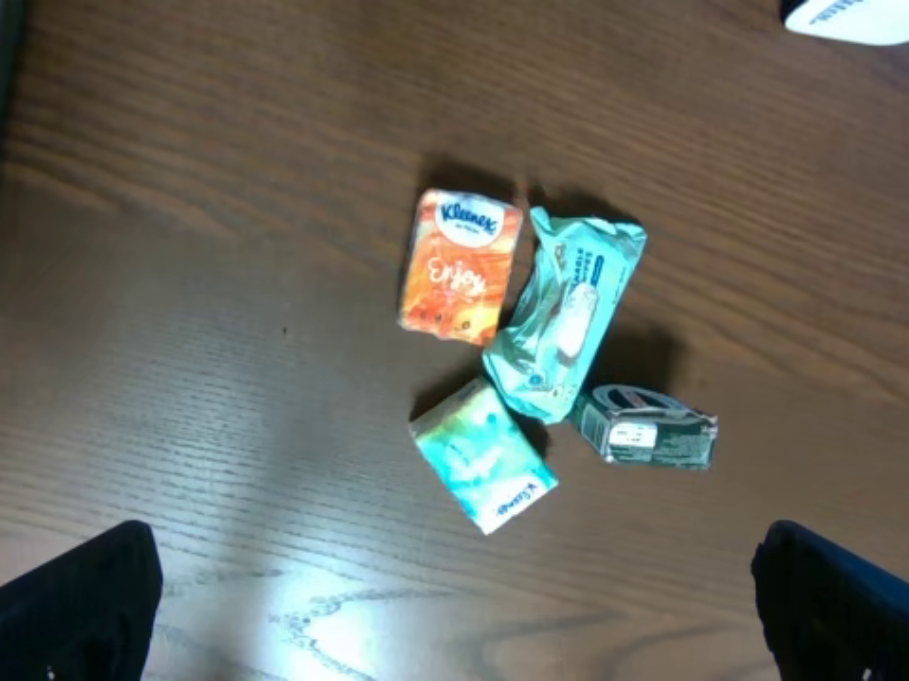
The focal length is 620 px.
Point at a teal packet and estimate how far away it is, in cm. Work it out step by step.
Position in the image: (542, 350)
Endpoints: (526, 414), (591, 218)
Span in pixels = √((591 − 526)² + (414 − 218)²) = 206 px
Real span ≈ 11.1 cm
Depth = focal length × real span / span in pixels = 620 × 11.1 / 206 = 33.4 cm
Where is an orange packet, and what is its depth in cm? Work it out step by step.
Position in the image: (466, 226)
Endpoints: (441, 337), (473, 195)
Span in pixels = √((473 − 441)² + (337 − 195)²) = 146 px
Real span ≈ 7.5 cm
Depth = focal length × real span / span in pixels = 620 × 7.5 / 146 = 31.8 cm
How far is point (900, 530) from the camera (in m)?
0.44
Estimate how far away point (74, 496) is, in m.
0.33
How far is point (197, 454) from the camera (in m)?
0.34
